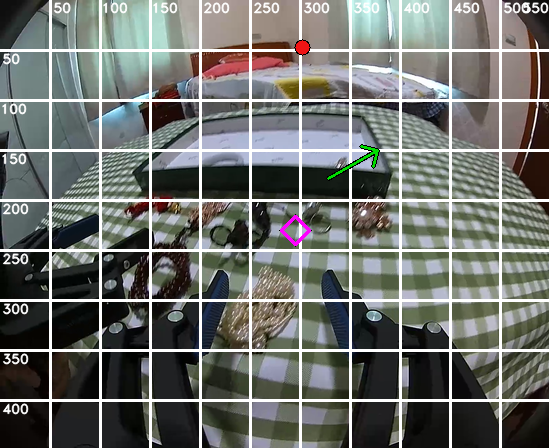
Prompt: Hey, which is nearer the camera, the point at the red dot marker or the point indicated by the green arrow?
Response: the point indicated by the green arrow

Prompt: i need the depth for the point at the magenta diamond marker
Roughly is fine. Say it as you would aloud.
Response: nineteen centimetres

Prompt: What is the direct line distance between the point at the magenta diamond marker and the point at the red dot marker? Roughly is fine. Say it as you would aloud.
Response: two hundred ninety-five centimetres

